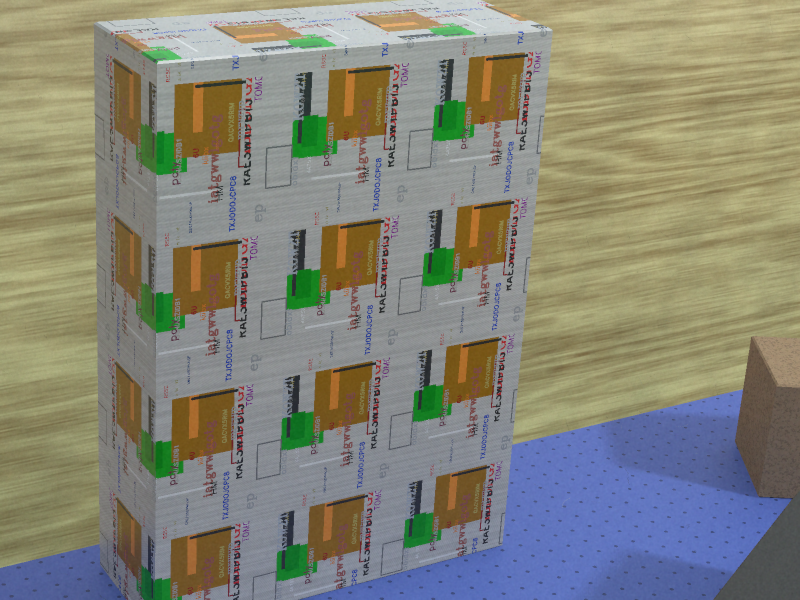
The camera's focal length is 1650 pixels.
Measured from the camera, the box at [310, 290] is 61 centimetres away.
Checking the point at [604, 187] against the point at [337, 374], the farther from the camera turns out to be the point at [604, 187].
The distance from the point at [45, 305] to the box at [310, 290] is 42 centimetres.
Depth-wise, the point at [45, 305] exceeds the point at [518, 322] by 32 centimetres.
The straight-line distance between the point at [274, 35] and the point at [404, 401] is 16 centimetres.
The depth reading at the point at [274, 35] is 59 centimetres.
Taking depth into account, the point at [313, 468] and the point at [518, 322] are 10 centimetres apart.
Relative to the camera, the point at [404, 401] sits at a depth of 66 centimetres.
